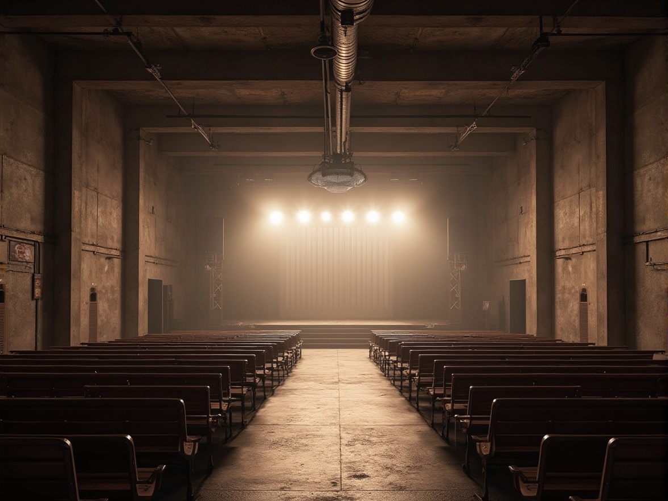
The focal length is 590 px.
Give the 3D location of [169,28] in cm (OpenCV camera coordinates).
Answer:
(-303, -411, 1091)

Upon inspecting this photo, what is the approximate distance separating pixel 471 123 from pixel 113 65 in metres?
8.21

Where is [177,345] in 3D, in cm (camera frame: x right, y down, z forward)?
(-229, 139, 867)

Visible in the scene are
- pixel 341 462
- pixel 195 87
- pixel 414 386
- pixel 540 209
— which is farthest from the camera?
pixel 540 209

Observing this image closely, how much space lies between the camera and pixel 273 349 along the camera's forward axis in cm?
916

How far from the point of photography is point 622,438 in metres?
2.46

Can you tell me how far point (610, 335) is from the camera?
11708mm

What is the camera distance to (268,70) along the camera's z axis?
1192cm

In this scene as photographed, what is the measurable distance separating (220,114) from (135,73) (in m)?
3.30

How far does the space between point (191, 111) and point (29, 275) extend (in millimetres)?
6116

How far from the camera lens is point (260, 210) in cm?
2353

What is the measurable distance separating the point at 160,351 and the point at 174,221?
41.9 ft

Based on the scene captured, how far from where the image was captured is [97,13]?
9.37 m

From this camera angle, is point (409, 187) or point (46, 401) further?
point (409, 187)

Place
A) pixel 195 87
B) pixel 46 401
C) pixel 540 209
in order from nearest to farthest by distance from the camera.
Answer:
pixel 46 401
pixel 195 87
pixel 540 209

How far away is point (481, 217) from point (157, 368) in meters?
18.2

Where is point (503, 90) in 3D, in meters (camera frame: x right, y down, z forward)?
(3.50, -3.32, 12.21)

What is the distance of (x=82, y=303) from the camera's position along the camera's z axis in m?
12.6

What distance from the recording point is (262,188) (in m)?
21.2

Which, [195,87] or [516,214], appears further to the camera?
[516,214]

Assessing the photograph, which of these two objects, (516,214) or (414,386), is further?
(516,214)

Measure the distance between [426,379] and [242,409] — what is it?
227cm

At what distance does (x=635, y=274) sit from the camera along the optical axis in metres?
11.5
